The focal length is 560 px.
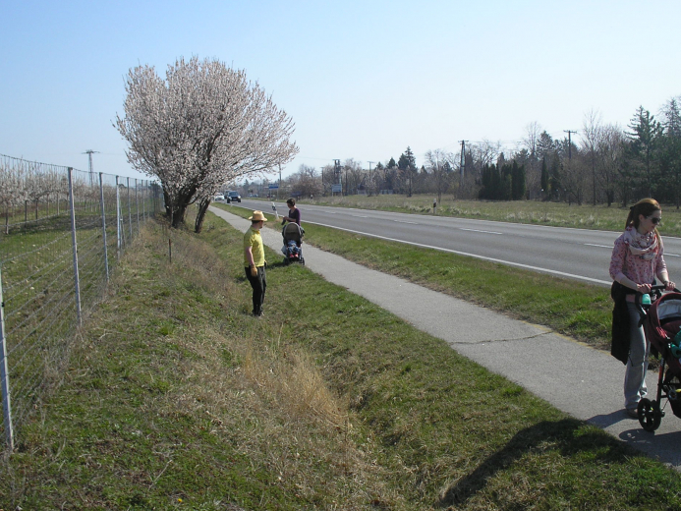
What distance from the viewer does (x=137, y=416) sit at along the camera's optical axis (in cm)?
444

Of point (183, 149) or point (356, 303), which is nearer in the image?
point (356, 303)

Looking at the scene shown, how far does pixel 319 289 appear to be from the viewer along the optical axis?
37.7 ft

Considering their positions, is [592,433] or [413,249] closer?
[592,433]

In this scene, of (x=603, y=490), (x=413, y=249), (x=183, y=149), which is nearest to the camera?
(x=603, y=490)

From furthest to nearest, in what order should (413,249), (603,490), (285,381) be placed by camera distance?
(413,249) → (285,381) → (603,490)

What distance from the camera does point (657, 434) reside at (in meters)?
4.33

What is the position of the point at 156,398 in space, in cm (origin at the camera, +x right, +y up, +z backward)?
(-154, -120, -482)

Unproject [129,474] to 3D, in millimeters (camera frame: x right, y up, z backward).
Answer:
(-1336, -1383, -3649)

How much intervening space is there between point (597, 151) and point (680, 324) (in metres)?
66.0

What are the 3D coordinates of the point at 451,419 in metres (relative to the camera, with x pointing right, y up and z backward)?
(1.02, -1.49, -5.15)

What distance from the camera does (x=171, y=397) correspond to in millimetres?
4922

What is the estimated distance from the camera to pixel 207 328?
25.6 ft

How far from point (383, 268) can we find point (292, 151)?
59.5ft

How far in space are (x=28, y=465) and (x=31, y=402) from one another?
978mm

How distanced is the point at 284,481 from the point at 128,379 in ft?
6.08

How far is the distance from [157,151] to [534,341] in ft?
68.8

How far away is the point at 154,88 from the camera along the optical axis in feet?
83.0

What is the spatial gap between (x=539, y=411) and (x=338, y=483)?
6.13 feet

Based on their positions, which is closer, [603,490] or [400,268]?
[603,490]

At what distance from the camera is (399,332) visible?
7811mm

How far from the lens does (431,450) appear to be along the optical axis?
4.78 meters

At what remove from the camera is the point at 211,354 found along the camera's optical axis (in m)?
6.64
